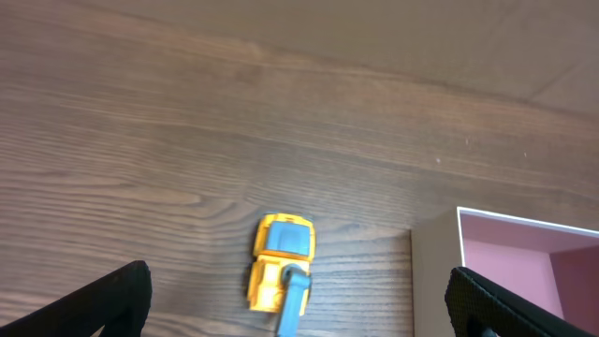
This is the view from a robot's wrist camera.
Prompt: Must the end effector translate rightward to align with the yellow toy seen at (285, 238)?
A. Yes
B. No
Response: B

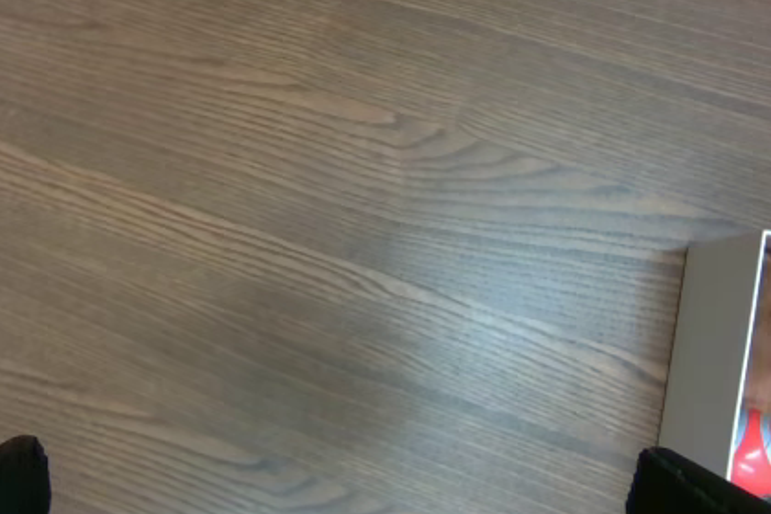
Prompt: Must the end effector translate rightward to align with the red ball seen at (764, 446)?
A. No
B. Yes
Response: B

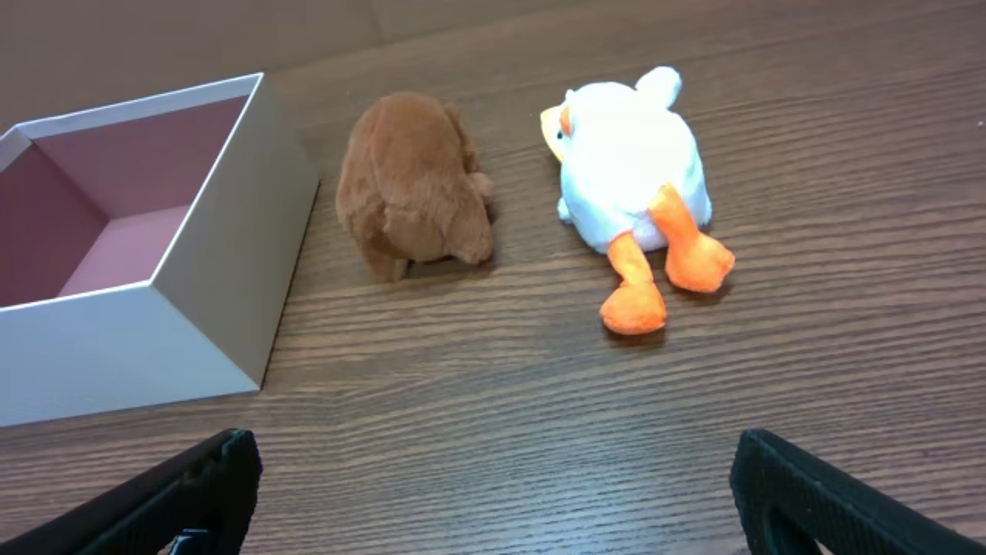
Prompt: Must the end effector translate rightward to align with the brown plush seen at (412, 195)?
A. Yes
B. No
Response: B

